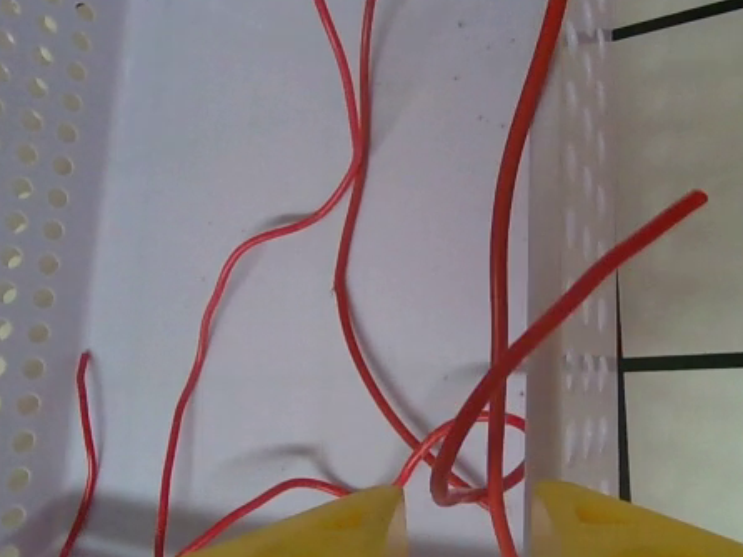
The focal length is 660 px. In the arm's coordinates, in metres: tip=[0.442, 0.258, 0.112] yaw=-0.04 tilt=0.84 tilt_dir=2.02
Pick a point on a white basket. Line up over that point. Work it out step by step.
White basket: at (130, 92)
Going straight down, the gripper lands at: (633, 484)
Error right in the picture ≈ -0.208 m
Error up in the picture ≈ 0.167 m
Picture right, in the arm's axes = (cos(yaw), sin(yaw)) = (cos(-0.04), sin(-0.04)) = (0.999, -0.040)
Picture up, in the arm's axes = (-sin(yaw), cos(yaw)) = (0.040, 0.999)
Move = error right × picture right + error up × picture up = -0.208 × (0.999, -0.040) + 0.167 × (0.040, 0.999) = (-0.201, 0.175) m
Target = tip + move = (0.442, 0.258) + (-0.201, 0.175) = (0.241, 0.433) m
Length of the move = √((-0.201)² + 0.175²) = 0.267 m
Lined up before moving (within 0.02 m)? 0.267 ≥ 0.02, so no
